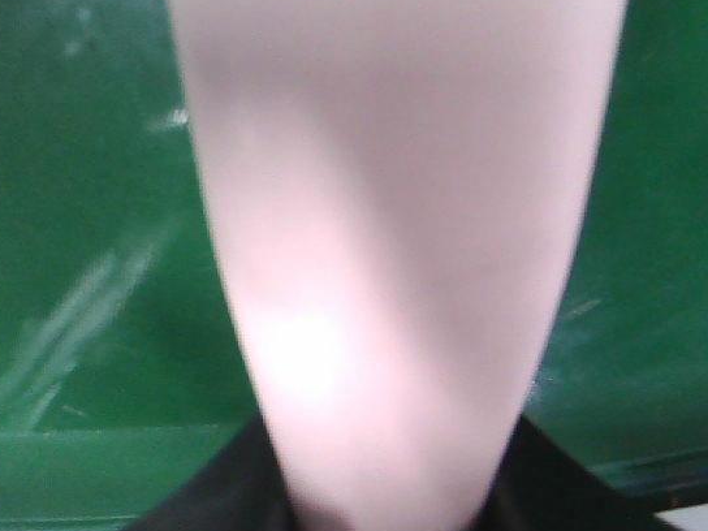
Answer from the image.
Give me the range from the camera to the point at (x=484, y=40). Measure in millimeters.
64 millimeters
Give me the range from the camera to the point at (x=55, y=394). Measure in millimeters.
170 millimeters
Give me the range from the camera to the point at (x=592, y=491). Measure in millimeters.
73 millimeters
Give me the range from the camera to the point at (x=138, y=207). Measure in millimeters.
145 millimeters
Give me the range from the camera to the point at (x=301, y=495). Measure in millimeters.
83 millimeters
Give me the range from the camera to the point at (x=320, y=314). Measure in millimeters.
74 millimeters
